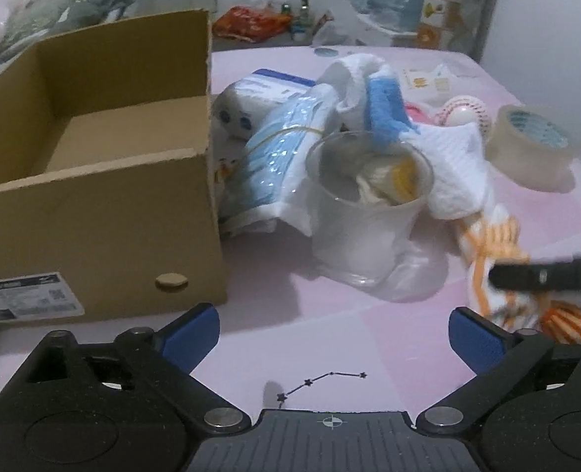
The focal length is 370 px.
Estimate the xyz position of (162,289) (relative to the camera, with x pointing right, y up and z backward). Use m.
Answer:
(-0.075, -0.031, -0.206)

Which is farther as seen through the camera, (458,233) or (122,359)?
(458,233)

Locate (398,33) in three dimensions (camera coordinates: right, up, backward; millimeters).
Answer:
(345, 673, -1068)

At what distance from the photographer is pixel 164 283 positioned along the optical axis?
202mm

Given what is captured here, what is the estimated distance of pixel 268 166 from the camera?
0.790 feet

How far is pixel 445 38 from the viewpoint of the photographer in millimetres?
950

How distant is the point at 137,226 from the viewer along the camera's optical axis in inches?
6.58

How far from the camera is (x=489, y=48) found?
95.5cm

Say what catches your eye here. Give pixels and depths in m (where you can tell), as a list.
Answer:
- tape roll (532, 148): 0.306 m
- white-and-blue cloth (453, 163): 0.248 m
- blue plastic packet (279, 153): 0.242 m
- open cardboard box (85, 193): 0.145 m
- glass (363, 213)

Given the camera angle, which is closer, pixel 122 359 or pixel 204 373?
pixel 122 359

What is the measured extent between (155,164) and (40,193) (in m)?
0.057

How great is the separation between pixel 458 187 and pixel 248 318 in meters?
0.170

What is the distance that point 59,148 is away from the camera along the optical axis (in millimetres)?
348

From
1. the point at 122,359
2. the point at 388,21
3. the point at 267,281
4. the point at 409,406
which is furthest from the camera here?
the point at 388,21

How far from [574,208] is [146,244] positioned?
15.21 inches

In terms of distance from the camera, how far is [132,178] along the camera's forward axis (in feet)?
0.482

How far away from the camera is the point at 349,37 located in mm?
1626

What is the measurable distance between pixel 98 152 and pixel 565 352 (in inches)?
15.47
